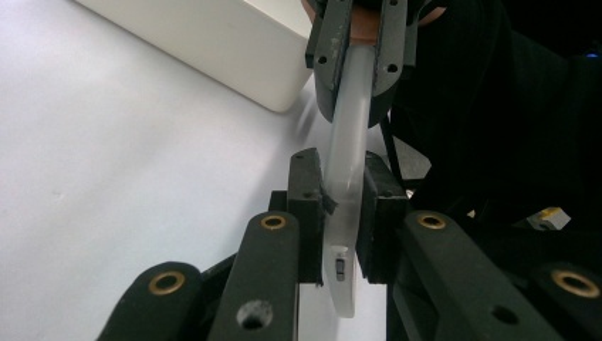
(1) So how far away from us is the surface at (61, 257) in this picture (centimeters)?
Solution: I'd say 17.3 centimeters.
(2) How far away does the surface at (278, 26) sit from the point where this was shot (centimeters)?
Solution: 26.6 centimeters or so.
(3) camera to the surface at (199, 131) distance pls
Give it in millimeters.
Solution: Looks like 276 millimeters.
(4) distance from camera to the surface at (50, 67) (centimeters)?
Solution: 24.6 centimeters or so.
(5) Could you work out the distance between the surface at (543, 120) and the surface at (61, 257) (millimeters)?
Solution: ~403 millimeters
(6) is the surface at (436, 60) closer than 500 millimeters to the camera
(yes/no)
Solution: Yes.
